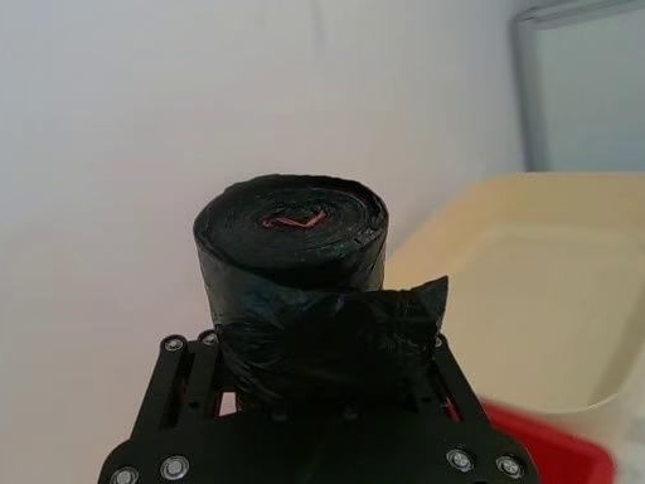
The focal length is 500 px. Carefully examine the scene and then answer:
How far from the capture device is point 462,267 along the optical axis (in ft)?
2.196

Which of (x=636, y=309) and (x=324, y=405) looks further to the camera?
(x=636, y=309)

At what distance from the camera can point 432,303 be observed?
12.1cm

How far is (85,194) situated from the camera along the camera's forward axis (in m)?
0.332

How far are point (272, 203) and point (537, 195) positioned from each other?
0.624 metres

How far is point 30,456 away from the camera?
0.321 metres

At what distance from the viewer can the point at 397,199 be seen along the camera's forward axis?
62.6cm

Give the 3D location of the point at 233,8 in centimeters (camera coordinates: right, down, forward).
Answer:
(-7.2, -18.7, 39.7)

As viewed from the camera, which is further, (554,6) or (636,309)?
(554,6)

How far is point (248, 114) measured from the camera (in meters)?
0.427

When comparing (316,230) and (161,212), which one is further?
(161,212)

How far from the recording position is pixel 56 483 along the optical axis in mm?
333

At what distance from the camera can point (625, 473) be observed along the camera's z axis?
376mm

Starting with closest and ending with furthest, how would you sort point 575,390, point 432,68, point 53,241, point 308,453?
point 308,453 → point 53,241 → point 575,390 → point 432,68

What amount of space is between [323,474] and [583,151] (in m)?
0.891

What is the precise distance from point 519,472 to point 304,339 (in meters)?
0.054

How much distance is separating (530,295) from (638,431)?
21.7 centimetres

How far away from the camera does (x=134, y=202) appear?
1.181 feet

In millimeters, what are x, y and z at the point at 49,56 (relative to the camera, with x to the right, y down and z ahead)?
(-171, -117, 302)

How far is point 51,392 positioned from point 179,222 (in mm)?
154

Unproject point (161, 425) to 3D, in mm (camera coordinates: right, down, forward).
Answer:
(-41, 47, 123)

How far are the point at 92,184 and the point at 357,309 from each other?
0.285m

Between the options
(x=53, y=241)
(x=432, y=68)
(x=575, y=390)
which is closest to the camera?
(x=53, y=241)
